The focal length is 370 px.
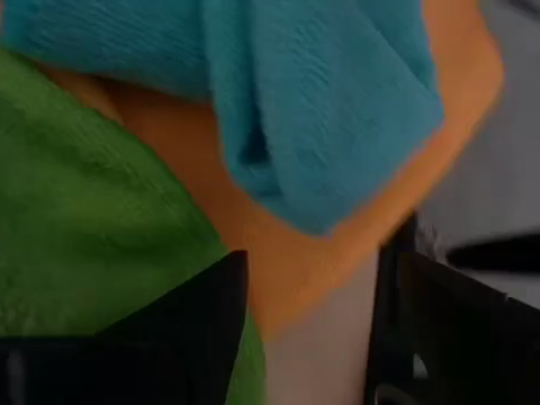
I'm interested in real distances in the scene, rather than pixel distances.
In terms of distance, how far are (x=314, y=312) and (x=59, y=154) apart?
0.351 feet

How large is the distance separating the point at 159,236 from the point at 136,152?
0.024 metres

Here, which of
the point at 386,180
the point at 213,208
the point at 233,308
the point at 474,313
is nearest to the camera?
the point at 474,313

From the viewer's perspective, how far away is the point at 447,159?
16.3cm

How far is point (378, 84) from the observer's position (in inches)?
4.00

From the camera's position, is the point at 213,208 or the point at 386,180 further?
the point at 213,208

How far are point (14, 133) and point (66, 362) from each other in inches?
3.03

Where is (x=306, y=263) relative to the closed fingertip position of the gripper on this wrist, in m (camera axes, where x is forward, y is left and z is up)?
(0.030, 0.004, -0.003)

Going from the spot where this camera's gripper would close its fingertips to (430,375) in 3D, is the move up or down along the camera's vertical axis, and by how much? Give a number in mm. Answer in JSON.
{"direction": "down", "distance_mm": 21}

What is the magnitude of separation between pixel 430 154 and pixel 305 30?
0.323 ft

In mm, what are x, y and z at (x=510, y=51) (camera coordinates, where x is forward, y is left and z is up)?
(1386, -960, 606)

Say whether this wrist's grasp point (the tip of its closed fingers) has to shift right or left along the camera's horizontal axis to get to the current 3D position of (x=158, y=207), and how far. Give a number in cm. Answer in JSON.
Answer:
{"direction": "left", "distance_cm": 4.8}

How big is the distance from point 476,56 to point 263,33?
13.7cm

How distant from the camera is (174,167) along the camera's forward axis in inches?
4.86

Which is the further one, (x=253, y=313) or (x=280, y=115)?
(x=253, y=313)

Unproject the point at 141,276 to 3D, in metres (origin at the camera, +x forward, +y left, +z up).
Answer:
(0.098, 0.034, -0.019)

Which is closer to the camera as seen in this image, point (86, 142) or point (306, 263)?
point (86, 142)

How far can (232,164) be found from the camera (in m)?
0.100

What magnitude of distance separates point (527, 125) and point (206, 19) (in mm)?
1725

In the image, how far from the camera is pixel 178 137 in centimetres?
12.4

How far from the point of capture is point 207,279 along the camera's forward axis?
0.269 feet

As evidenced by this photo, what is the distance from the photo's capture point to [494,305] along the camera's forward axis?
0.218 ft

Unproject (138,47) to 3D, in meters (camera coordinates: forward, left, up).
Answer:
(0.094, 0.033, 0.039)

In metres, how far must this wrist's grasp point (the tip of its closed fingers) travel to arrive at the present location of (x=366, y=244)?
0.044

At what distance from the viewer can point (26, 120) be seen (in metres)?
0.092

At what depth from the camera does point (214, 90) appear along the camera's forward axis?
9.5 cm

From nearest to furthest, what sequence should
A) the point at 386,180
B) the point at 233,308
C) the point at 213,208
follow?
the point at 233,308 → the point at 386,180 → the point at 213,208
